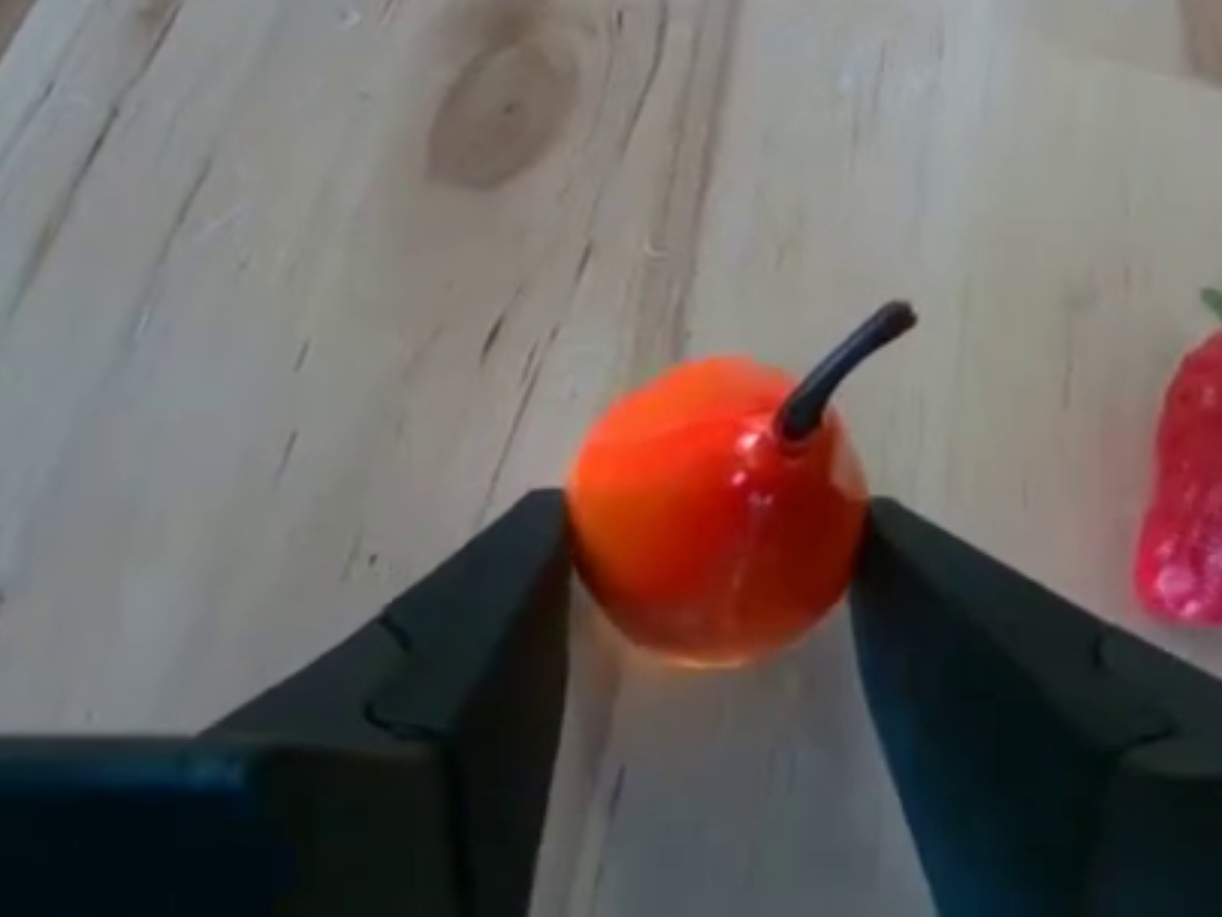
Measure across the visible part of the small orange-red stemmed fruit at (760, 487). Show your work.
Real size ≈ 2.9 cm
Edge pixels: (723, 357), (802, 633)
Size in pixels = sqrt((802 - 723)^2 + (633 - 357)^2) = 287 px
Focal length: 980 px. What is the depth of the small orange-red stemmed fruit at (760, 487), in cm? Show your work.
Distance = focal length * real size / size in pixels = 980 * 2.9 / 287 = 9.9 cm
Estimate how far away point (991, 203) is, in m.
0.14
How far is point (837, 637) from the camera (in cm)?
11.1
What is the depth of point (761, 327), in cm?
12.5
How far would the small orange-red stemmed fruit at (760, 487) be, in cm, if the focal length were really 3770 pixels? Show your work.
Distance = focal length * real size / size in pixels = 3770 * 2.9 / 287 = 38.1 cm
